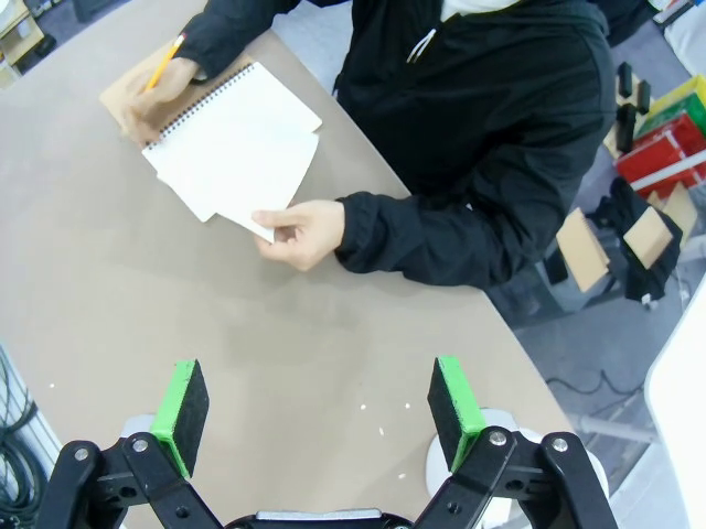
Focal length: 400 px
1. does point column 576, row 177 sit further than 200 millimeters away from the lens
yes
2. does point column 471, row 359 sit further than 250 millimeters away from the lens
yes
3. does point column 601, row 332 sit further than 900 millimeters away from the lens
yes
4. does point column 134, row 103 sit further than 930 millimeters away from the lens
no
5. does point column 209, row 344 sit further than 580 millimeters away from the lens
no
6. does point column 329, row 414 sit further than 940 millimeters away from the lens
no
